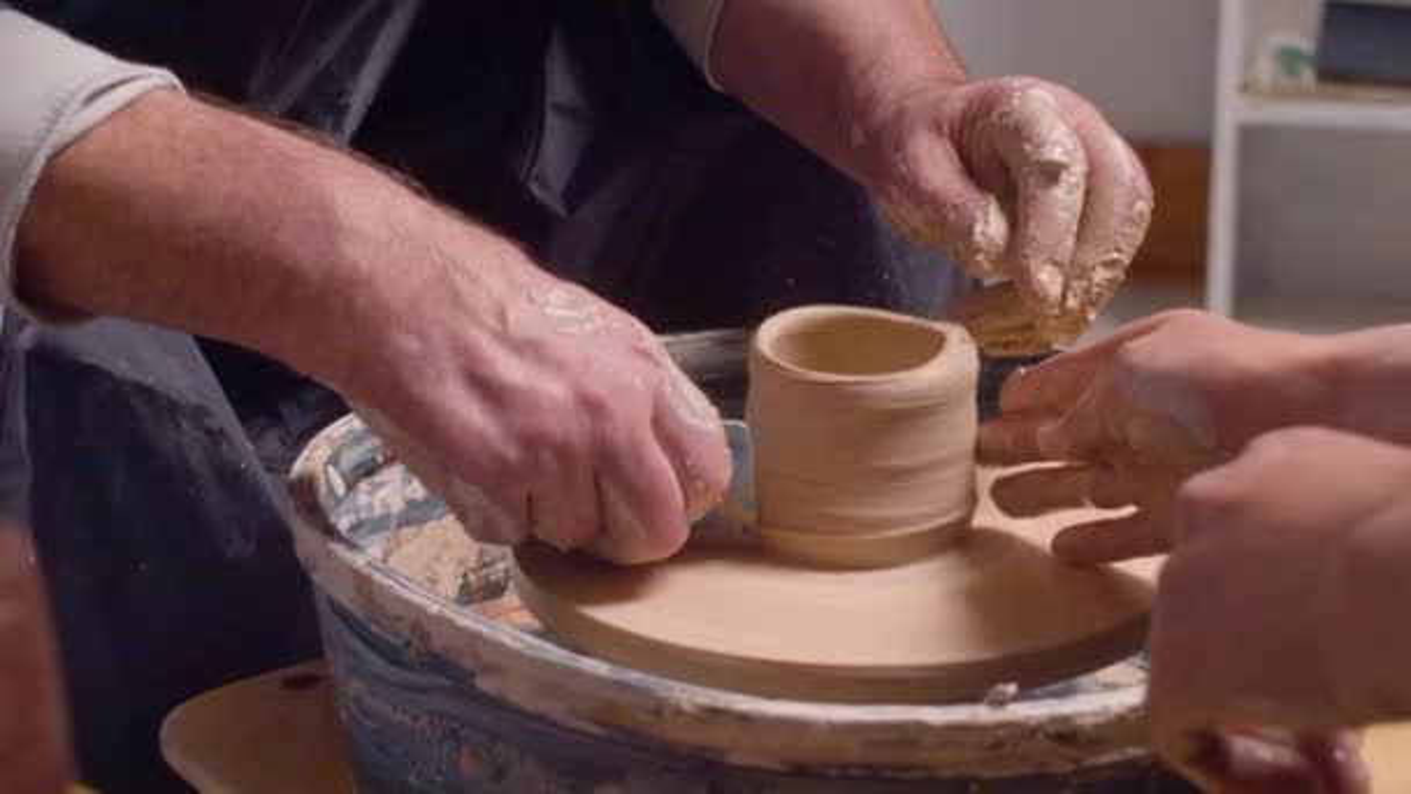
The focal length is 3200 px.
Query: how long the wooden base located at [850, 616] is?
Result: about 215 mm
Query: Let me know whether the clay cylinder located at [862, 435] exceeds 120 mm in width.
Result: no
